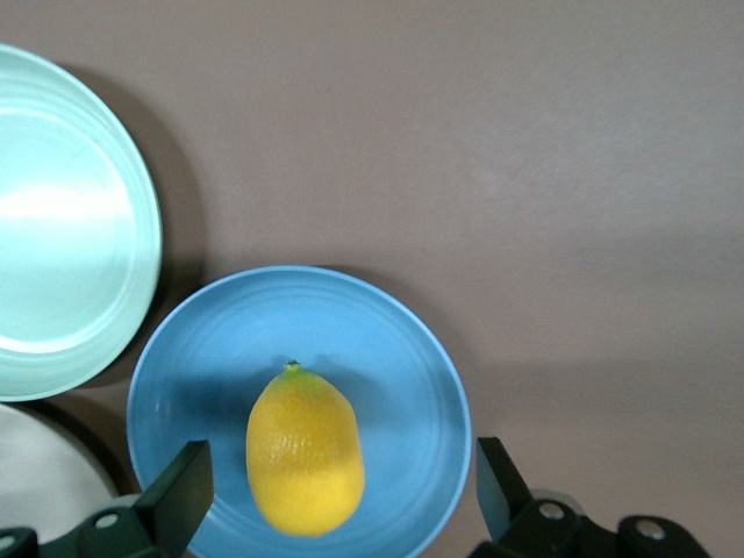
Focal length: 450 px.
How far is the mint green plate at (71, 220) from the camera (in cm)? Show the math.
True size: about 16.1 cm
Edges: (81, 83), (81, 384)
Size in the image = 384 - 83 = 301 px
Depth = focal length * true size / size in the image = 450 * 16.1 / 301 = 24.1 cm
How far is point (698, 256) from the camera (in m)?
0.249
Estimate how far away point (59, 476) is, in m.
0.277
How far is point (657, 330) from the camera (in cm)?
25.5
